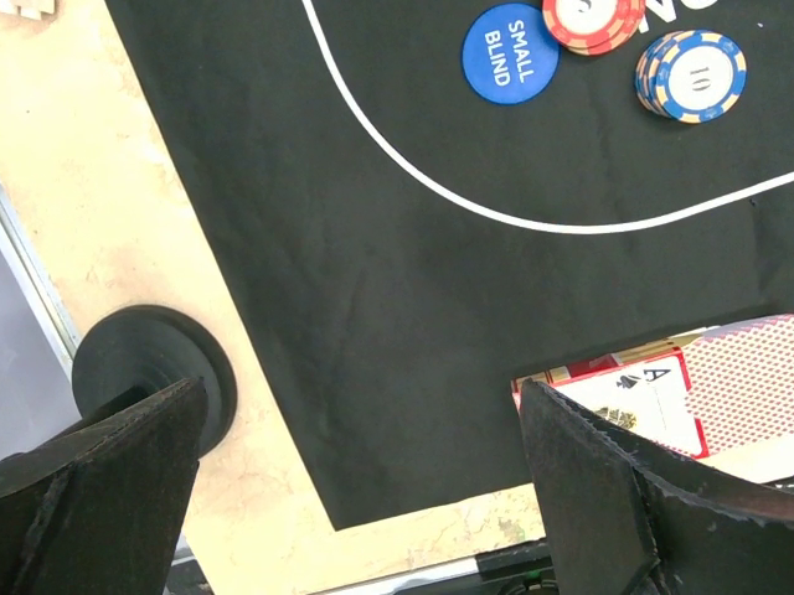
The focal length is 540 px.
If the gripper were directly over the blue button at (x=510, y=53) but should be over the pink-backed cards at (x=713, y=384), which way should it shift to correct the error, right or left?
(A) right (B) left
A
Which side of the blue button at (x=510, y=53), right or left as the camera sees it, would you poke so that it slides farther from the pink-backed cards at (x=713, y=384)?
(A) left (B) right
B
